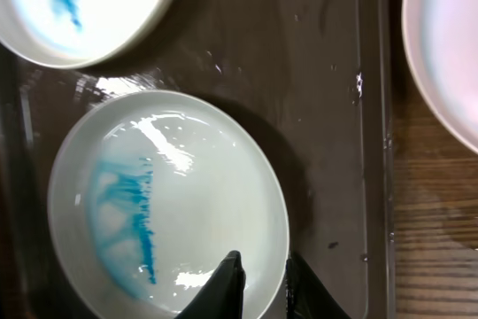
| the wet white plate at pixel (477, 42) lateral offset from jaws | Right 4.7 in |
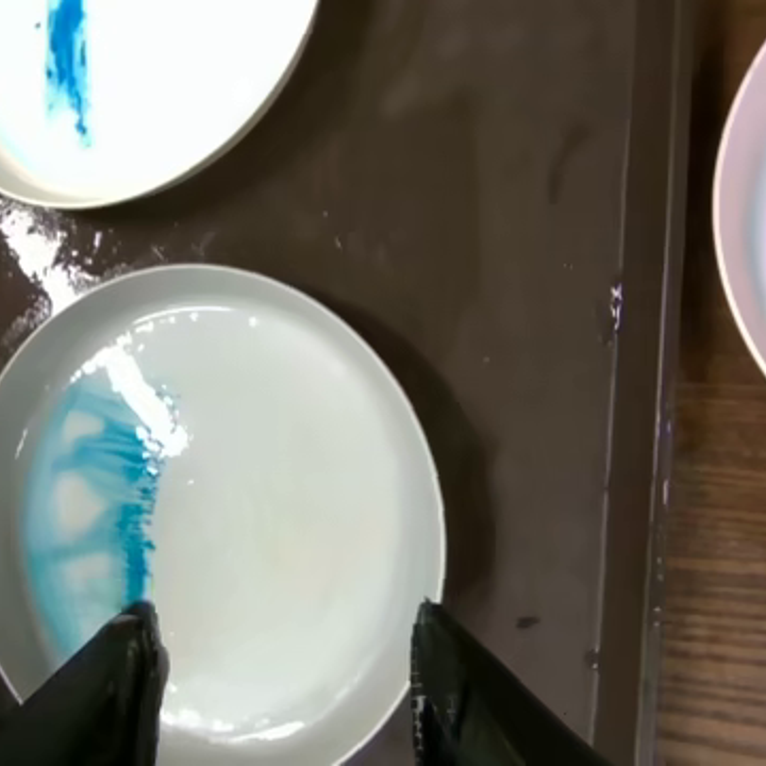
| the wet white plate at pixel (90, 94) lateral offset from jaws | Left 3.2 in |
